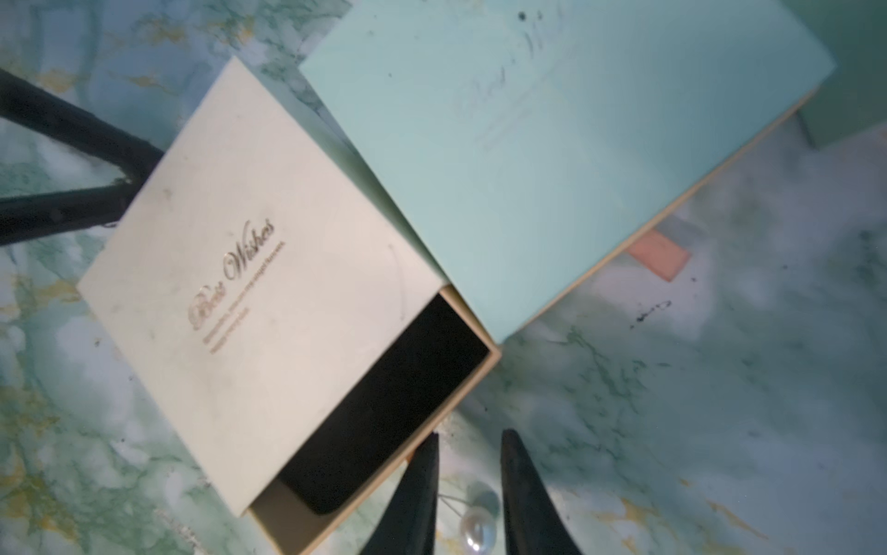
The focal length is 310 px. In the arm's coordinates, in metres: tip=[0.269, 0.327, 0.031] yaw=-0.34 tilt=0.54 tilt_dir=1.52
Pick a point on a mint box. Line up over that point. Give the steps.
Mint box: at (552, 144)
Going straight down, the gripper lands at: (471, 422)
Offset right in the picture ≈ 0.025 m
Offset up in the picture ≈ 0.079 m
Picture right, in the arm's axes = (cos(yaw), sin(yaw)) = (cos(-0.34), sin(-0.34)) = (0.943, -0.333)
Picture up, in the arm's axes = (-sin(yaw), cos(yaw)) = (0.333, 0.943)
Move = offset right · picture right + offset up · picture up = 0.025 · (0.943, -0.333) + 0.079 · (0.333, 0.943) = (0.050, 0.066) m
Target = tip + move = (0.269, 0.327) + (0.050, 0.066) = (0.319, 0.393) m
Length of the move = √(0.050² + 0.066²) = 0.083 m
Lined up already (within 0.02 m)? 0.083 ≥ 0.02, so no
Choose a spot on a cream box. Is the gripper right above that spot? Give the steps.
Cream box: at (249, 268)
Going straight down, the gripper lands at: (471, 422)
Offset right in the picture ≈ -0.064 m
Offset up in the picture ≈ 0.050 m
Picture right, in the arm's axes = (cos(yaw), sin(yaw)) = (cos(-0.34), sin(-0.34)) = (0.943, -0.333)
Picture up, in the arm's axes = (-sin(yaw), cos(yaw)) = (0.333, 0.943)
Move = offset right · picture right + offset up · picture up = -0.064 · (0.943, -0.333) + 0.050 · (0.333, 0.943) = (-0.044, 0.068) m
Target = tip + move = (0.269, 0.327) + (-0.044, 0.068) = (0.225, 0.395) m
Length of the move = √((-0.044)² + 0.068²) = 0.081 m
Lined up (within 0.02 m)? 0.081 ≥ 0.02, so no
